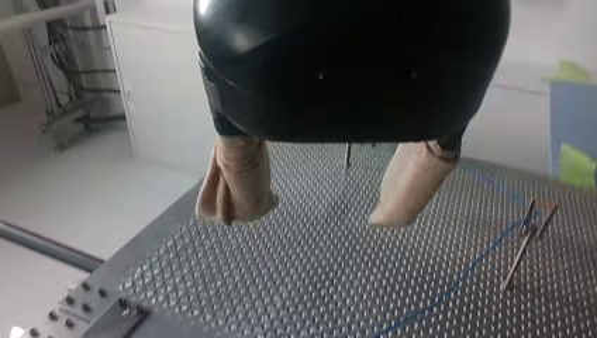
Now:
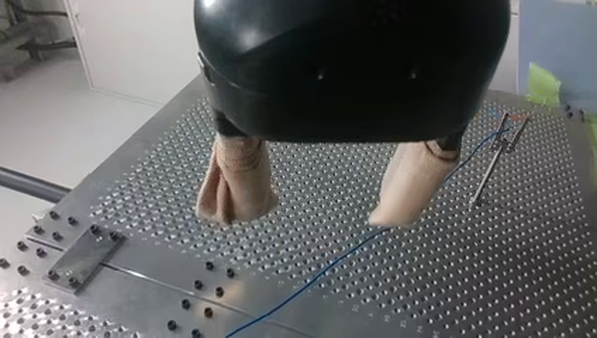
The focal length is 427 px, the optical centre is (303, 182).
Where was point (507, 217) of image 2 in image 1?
[541, 304]
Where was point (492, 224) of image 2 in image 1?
[525, 311]
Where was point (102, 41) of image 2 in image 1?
[149, 116]
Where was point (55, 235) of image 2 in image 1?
[85, 307]
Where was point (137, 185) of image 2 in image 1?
[166, 258]
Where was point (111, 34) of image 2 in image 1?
[158, 110]
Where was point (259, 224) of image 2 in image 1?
[281, 302]
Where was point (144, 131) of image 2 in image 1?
[178, 205]
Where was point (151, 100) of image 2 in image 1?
[190, 170]
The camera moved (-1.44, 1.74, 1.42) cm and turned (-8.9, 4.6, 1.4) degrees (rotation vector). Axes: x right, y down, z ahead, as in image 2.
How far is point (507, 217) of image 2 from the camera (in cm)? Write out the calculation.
Same point in image 1: (541, 304)
Lens distortion: small
Corrected for the turn = (541, 304) rotated by (8.9, -4.6, -1.4) degrees = (494, 226)
Disparity in x = 494 − 507 = -13 px
Pixels from centre = 494 − 303 = 191 px
Depth = (focal length × move right − pixels from centre × move ahead) / disparity = (427 × (-1.44) − 191 × 1.42) / (-13) = (-614.88 − 271.22) / (-13) = -886.1 / (-13) = 68.2 cm
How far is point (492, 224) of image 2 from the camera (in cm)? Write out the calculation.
Same point in image 1: (525, 311)
Lens distortion: small
Corrected for the turn = (525, 311) rotated by (8.9, -4.6, -1.4) degrees = (479, 233)
Disparity in x = 479 − 492 = -13 px
Pixels from centre = 479 − 303 = 176 px
Depth = (focal length × move right − pixels from centre × move ahead) / disparity = (427 × (-1.44) − 176 × 1.42) / (-13) = (-614.88 − 249.92) / (-13) = -864.8 / (-13) = 66.5 cm
